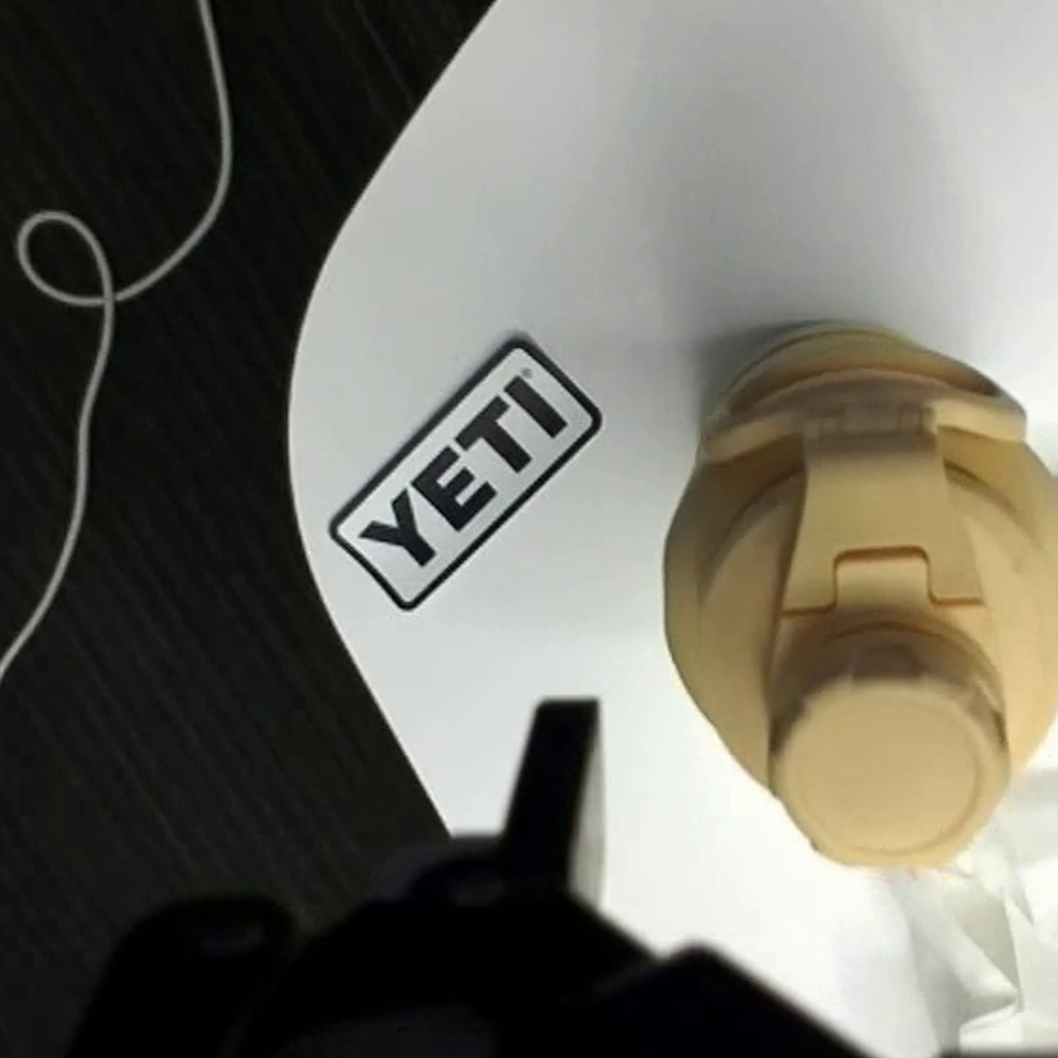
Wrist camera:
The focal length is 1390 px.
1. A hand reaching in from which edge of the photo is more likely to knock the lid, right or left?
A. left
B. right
B. right
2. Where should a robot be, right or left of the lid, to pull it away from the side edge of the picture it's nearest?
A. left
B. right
A. left
